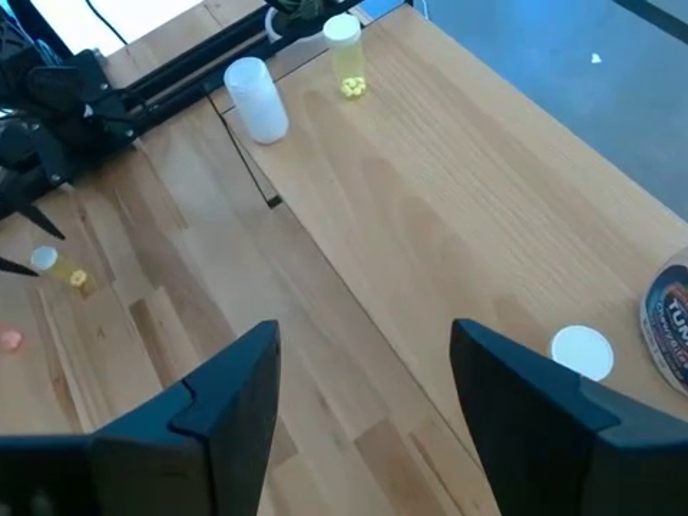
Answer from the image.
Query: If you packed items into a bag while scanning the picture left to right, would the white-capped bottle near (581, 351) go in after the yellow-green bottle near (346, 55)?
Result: yes
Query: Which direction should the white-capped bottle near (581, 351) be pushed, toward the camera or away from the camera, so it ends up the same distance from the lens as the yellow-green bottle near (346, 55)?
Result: away from the camera
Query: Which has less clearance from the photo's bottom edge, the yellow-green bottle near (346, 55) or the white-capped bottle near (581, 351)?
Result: the white-capped bottle
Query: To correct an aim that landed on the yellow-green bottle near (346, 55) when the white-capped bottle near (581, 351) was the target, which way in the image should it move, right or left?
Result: right
